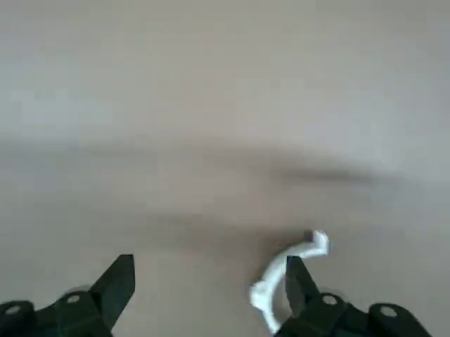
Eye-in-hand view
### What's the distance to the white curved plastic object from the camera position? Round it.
12 inches

